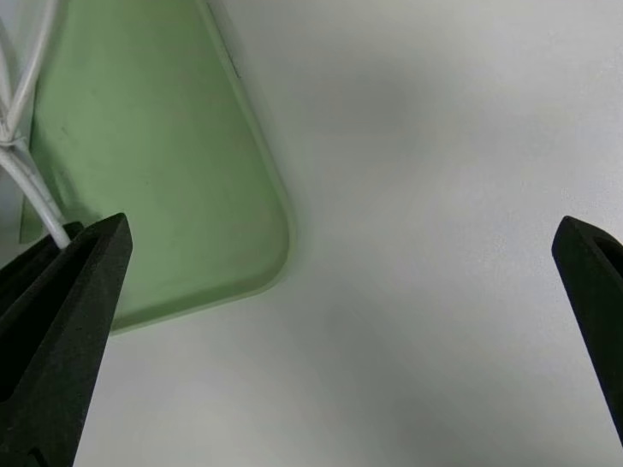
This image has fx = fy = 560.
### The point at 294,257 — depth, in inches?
It's roughly 11.0 in from the lens.

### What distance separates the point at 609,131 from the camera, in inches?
Maybe 8.8 in.

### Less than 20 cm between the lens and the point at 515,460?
No

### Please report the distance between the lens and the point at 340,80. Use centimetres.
Roughly 24.9 cm.

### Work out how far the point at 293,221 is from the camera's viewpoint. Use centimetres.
27.4 cm from the camera.

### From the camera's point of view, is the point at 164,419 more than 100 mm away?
Yes

